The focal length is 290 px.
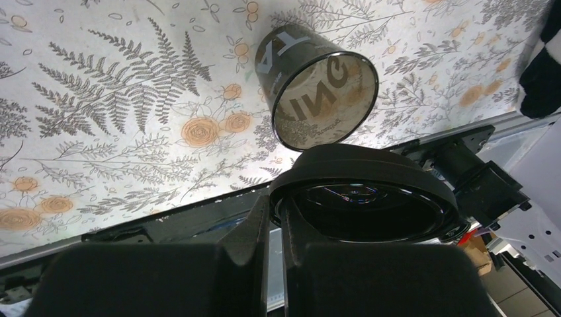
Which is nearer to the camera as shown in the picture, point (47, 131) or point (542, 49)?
point (47, 131)

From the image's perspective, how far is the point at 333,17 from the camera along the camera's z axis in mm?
268

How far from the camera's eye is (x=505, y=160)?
66.4 cm

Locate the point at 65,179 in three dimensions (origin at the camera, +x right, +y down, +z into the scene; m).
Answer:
(-0.221, 0.019, 0.288)

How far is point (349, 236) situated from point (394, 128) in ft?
0.997

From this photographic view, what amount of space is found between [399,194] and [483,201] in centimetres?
36.6

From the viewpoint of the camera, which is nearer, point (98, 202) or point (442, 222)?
point (442, 222)

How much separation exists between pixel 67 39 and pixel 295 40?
16.8 cm

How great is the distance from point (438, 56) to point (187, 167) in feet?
1.108

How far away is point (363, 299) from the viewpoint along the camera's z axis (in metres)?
0.030

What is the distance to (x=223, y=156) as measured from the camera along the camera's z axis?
34.2 cm

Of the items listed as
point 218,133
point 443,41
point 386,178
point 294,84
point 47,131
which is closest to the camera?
point 386,178

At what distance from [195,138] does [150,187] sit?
88 mm

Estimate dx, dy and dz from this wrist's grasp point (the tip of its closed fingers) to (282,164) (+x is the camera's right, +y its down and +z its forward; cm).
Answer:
(0.3, -1.4, 24.3)

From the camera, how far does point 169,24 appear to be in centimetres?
22.3

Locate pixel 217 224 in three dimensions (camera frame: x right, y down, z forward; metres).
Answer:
(-0.098, 0.095, 0.430)

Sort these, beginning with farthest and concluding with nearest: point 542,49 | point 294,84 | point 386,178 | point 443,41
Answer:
1. point 542,49
2. point 443,41
3. point 294,84
4. point 386,178

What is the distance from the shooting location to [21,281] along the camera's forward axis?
14.25 inches

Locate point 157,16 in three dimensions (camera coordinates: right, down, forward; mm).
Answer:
(-96, -112, 217)

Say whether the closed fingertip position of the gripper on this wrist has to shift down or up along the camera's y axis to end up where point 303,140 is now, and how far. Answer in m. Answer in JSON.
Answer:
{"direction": "up", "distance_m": 0.036}

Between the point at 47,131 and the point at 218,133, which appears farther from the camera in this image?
the point at 218,133

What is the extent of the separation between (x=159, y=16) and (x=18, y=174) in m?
0.204

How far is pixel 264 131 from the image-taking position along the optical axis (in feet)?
1.107

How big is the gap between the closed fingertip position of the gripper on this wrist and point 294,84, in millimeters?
92

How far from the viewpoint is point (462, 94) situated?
42.5 centimetres

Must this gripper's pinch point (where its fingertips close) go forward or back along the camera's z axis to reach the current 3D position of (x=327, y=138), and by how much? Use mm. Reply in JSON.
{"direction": "forward", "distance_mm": 104}

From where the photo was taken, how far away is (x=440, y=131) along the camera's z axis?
48.3 centimetres
